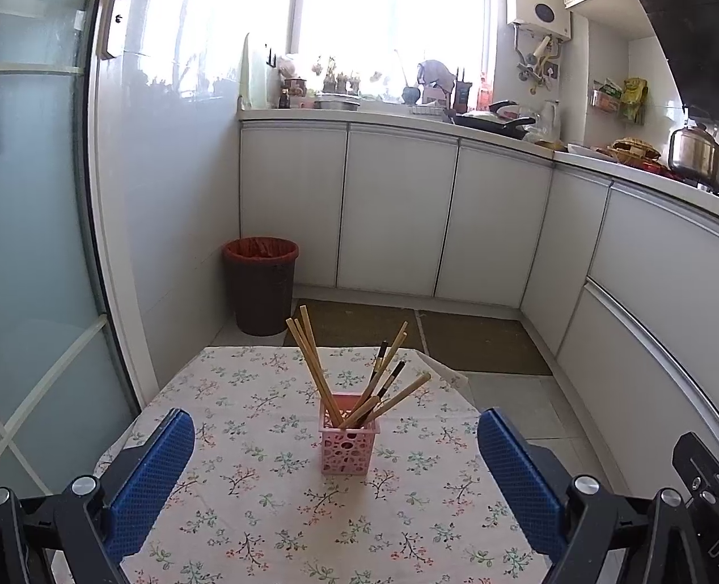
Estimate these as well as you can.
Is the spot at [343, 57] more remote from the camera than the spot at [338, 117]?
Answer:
Yes
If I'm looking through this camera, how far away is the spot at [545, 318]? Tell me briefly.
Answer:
It's roughly 121.3 centimeters from the lens.
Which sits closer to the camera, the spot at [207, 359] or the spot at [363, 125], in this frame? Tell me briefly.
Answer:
The spot at [207, 359], it seems.
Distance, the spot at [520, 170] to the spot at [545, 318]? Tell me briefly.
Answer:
Best guess: 57.2 centimeters.
